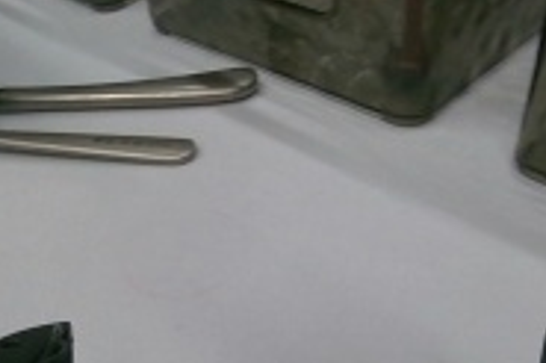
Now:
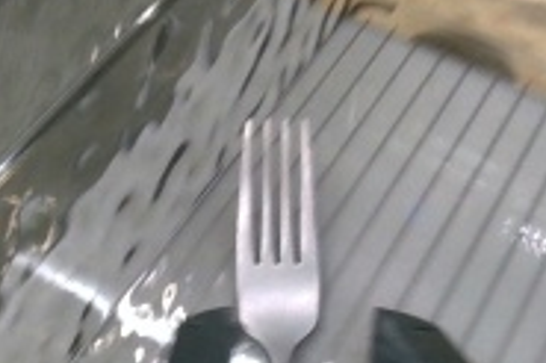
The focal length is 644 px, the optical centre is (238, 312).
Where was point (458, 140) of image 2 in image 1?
out of view
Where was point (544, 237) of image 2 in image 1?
out of view
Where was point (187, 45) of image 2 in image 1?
out of view
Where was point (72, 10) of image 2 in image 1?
out of view
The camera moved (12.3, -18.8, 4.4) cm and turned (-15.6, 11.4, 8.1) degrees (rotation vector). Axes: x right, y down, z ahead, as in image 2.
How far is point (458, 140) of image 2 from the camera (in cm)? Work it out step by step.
Match in image 1: out of view, so can't triangulate
Depth by eye ≈ 21.0 cm
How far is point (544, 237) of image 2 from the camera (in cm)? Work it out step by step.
Match in image 1: out of view, so can't triangulate
Depth by eye ≈ 19.4 cm
